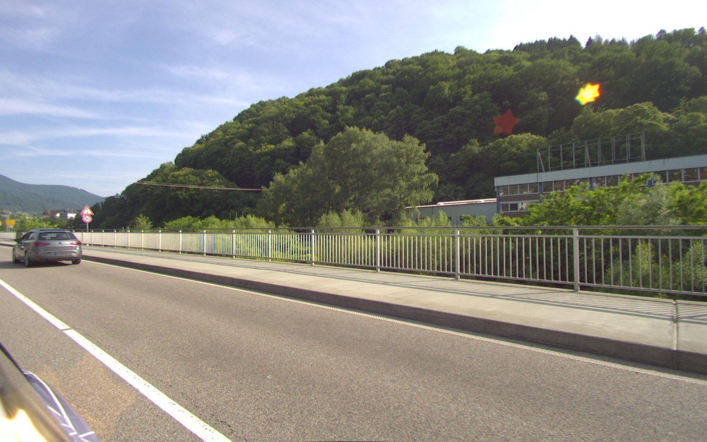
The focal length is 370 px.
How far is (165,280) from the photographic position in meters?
10.7

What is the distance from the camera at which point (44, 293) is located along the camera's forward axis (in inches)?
331

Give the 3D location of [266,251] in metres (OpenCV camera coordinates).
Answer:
(-2.91, 1.11, 13.20)

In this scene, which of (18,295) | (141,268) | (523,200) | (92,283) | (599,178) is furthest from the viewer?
(523,200)

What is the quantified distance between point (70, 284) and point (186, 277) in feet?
9.49

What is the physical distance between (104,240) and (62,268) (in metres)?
12.4

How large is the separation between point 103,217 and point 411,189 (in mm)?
58988

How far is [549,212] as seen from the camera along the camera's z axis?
2861cm

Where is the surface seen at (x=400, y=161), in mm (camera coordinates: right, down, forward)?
(10799, -11732, 76118)

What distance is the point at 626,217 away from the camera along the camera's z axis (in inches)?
992

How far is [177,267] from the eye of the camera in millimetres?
12240

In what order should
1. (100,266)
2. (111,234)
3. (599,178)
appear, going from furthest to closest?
1. (599,178)
2. (111,234)
3. (100,266)

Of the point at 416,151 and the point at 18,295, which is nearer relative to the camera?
the point at 18,295

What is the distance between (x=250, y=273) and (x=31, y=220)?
1952 inches

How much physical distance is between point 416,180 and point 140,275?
2797 inches

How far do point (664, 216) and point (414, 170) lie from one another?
54966 mm

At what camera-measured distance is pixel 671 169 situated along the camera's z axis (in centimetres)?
4231

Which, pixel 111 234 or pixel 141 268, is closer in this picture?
pixel 141 268

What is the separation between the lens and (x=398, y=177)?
259 feet

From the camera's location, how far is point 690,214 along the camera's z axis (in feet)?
88.7

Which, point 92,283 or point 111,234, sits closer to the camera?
point 92,283

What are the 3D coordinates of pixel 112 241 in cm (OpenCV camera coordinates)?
(-1559, 140, 2434)

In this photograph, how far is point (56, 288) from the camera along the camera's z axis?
30.0 ft
